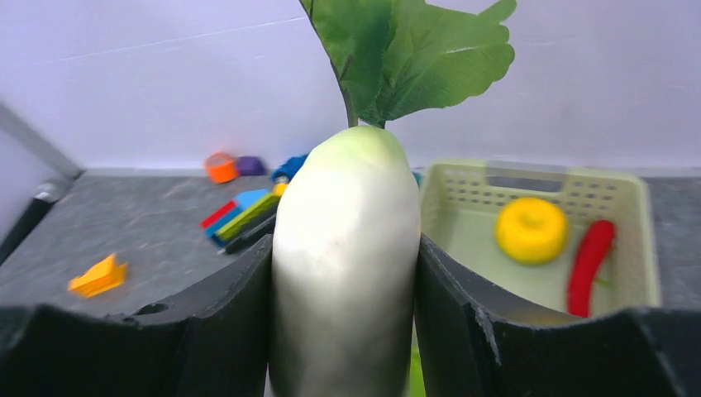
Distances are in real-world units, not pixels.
Question: How far apart, point to point, are pixel (700, 260) and pixel (50, 294)? No need to be exact.
Answer: 87cm

Question: So how far away from us is pixel (640, 80) in this picture? No need to be exact.
Answer: 37cm

Question: What's the camera-distance offset of pixel (50, 294) beyond pixel (431, 40)? No need to be exact.
Answer: 45cm

